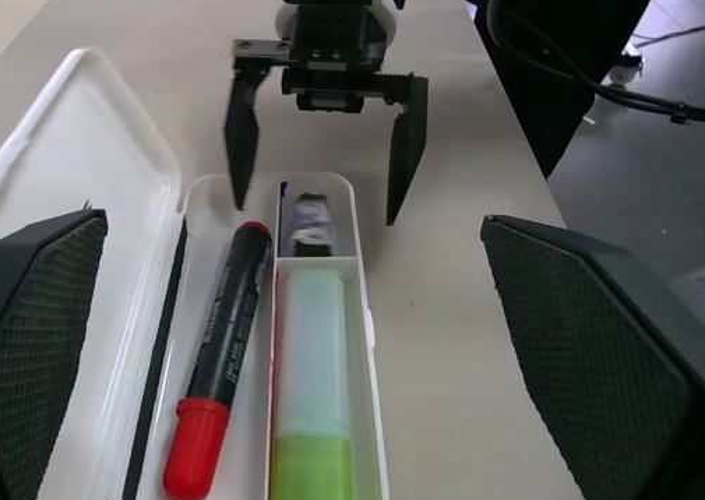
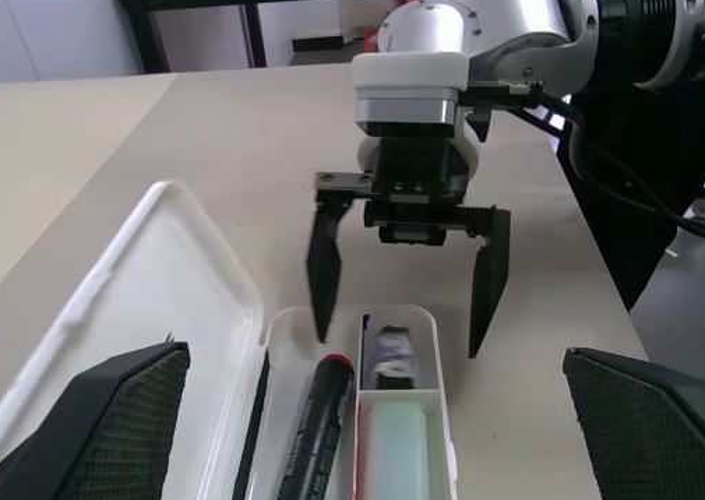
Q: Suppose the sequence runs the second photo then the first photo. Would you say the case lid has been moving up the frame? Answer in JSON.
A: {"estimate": "yes"}
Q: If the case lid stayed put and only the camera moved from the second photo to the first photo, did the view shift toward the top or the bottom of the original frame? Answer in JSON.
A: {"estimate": "the bottom"}
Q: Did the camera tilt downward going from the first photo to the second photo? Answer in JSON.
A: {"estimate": "no"}
